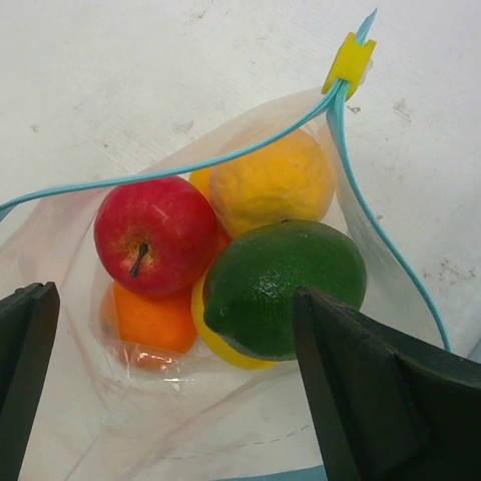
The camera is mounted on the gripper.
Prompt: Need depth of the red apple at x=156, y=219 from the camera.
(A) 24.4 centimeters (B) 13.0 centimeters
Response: A

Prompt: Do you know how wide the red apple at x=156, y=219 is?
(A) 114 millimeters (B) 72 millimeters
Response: B

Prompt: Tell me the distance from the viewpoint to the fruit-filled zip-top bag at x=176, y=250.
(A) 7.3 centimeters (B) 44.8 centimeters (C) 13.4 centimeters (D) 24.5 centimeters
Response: D

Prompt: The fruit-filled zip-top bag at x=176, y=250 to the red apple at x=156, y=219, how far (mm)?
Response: 20 millimeters

